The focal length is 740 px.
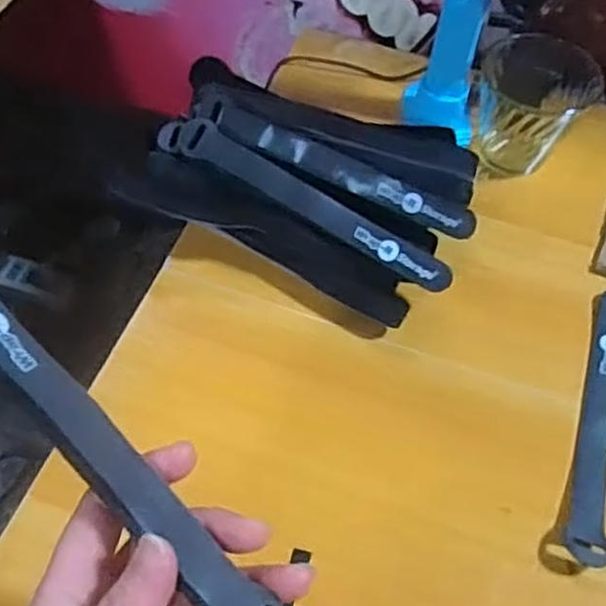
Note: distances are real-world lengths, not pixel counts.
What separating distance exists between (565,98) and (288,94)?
9.30 inches

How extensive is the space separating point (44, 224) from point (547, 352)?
3.284 ft

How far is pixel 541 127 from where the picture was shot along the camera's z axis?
591mm

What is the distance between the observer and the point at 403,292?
522 mm

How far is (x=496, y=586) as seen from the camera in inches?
16.58

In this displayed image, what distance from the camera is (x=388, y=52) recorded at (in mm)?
743

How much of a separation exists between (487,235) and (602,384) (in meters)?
0.137

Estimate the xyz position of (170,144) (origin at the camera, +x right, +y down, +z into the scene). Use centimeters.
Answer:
(-9.6, -11.5, 53.8)

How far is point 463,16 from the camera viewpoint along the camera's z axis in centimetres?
57.4

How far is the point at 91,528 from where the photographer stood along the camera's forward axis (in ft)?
0.880

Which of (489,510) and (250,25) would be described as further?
(250,25)

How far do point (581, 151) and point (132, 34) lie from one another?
498 mm

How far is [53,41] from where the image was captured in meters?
1.172

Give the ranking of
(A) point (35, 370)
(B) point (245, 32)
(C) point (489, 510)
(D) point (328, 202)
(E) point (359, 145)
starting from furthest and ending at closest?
(B) point (245, 32)
(E) point (359, 145)
(D) point (328, 202)
(C) point (489, 510)
(A) point (35, 370)

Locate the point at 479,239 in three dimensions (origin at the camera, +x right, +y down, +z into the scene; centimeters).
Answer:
(13.1, -4.7, 55.8)

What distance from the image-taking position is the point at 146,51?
84.0cm

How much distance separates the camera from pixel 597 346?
51.1cm

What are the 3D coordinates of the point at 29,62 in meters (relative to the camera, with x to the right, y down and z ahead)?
(-0.434, -0.381, 1.175)

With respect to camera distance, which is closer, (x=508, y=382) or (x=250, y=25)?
(x=508, y=382)

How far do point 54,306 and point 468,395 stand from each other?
0.778 metres

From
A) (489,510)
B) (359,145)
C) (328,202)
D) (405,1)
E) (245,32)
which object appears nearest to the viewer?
(489,510)

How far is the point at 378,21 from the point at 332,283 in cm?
33.7
